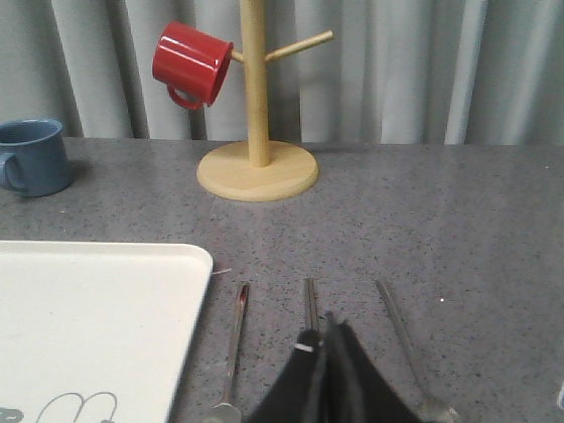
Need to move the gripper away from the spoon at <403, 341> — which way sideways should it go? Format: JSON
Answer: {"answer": "left"}
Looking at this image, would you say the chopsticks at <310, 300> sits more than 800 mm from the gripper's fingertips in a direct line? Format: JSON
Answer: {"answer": false}
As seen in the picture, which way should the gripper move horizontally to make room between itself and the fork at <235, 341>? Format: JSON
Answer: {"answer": "right"}
